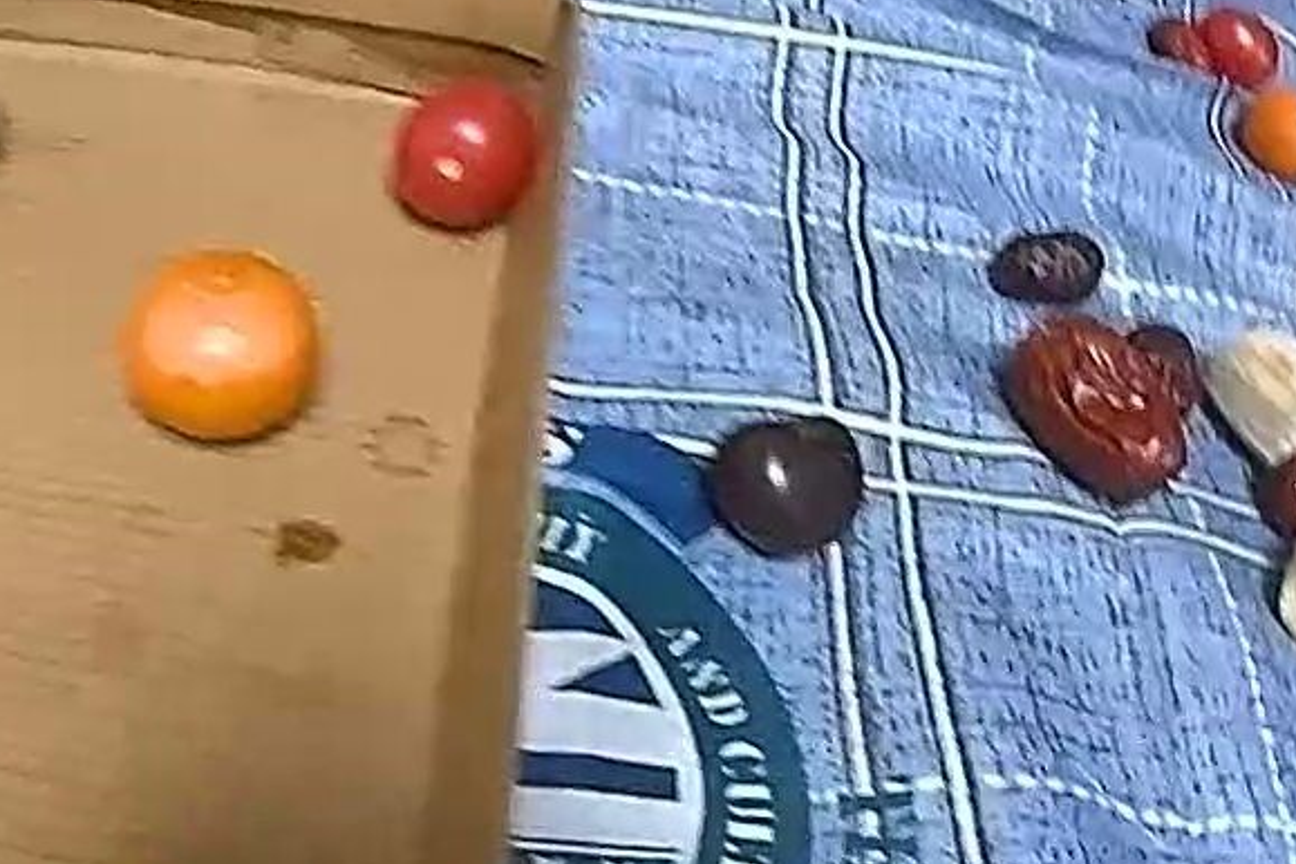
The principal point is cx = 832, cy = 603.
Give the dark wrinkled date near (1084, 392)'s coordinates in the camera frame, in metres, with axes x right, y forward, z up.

(0.052, 0.281, 0.046)

